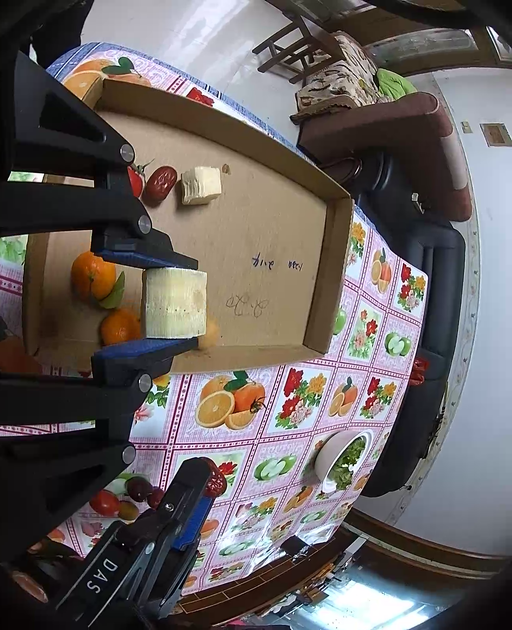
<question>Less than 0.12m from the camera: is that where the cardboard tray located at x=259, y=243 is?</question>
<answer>Nope.</answer>
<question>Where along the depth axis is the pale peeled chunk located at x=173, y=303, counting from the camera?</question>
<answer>0.100m.</answer>
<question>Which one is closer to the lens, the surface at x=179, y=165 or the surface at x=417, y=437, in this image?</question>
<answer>The surface at x=179, y=165.</answer>
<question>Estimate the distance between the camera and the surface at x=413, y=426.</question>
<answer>1.095m.</answer>
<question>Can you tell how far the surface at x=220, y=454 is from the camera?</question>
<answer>0.255m.</answer>
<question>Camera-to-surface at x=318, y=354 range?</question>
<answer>0.282m.</answer>
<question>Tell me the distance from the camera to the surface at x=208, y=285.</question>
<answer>0.214m.</answer>
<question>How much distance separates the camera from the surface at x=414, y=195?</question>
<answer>1.134m.</answer>
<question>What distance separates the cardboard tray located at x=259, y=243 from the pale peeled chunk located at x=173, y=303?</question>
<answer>0.157m.</answer>
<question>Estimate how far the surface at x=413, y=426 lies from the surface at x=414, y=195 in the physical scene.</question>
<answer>1.407m.</answer>
